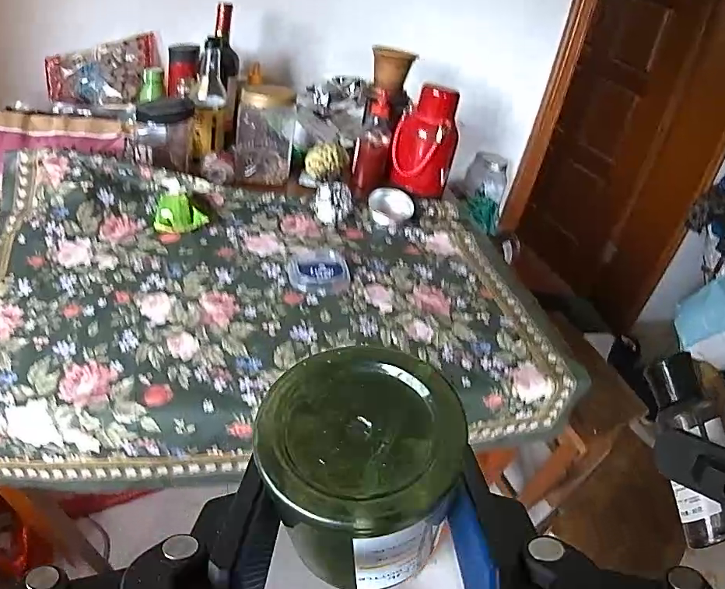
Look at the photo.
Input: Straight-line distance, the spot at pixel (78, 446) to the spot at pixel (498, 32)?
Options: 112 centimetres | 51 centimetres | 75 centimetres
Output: 112 centimetres
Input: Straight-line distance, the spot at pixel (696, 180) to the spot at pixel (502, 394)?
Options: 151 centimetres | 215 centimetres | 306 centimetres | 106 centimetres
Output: 151 centimetres
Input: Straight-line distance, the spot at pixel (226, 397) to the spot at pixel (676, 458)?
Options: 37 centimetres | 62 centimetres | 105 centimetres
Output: 37 centimetres
